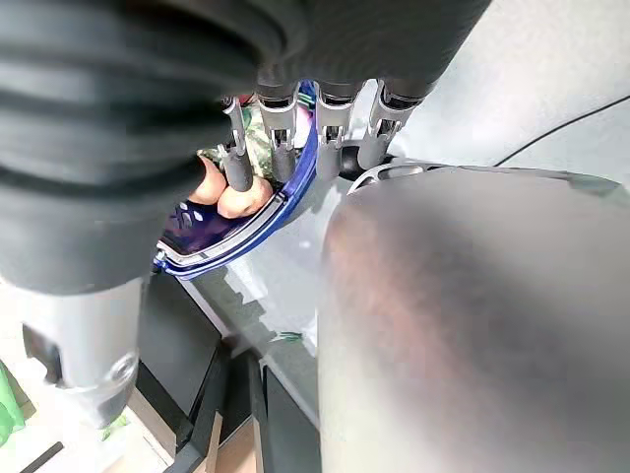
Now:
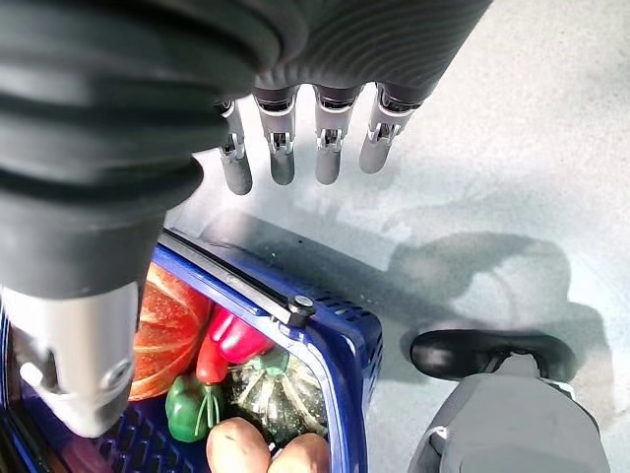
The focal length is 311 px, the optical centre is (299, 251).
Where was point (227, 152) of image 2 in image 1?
on the gripper
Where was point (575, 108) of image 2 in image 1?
out of view
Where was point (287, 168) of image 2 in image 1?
on the gripper
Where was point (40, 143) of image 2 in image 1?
on the gripper
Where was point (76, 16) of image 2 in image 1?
on the gripper
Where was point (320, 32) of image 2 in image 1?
on the gripper
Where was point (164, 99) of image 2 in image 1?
on the gripper
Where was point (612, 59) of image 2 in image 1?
out of view
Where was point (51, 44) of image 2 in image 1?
on the gripper
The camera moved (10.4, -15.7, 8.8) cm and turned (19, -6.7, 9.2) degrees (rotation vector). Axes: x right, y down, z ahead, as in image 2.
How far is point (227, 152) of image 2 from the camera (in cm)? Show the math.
Same point in image 1: it moves with the camera, so can't triangulate
Depth by eye: about 14.4 cm
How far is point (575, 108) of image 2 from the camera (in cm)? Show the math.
Same point in image 1: out of view, so can't triangulate
Depth by eye: about 48.0 cm
